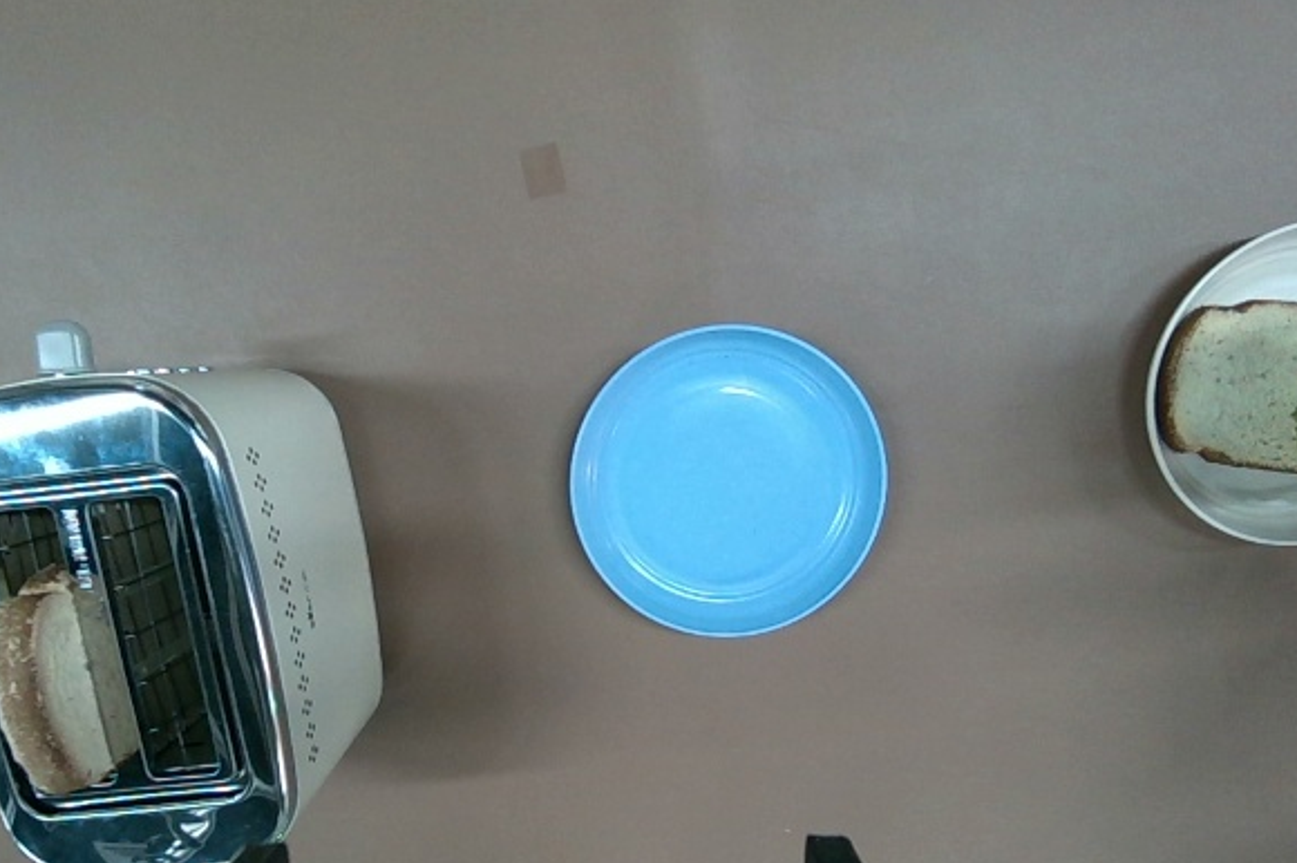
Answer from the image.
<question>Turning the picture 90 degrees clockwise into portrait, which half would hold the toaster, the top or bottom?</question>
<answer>top</answer>
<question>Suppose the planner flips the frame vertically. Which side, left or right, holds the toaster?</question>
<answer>left</answer>
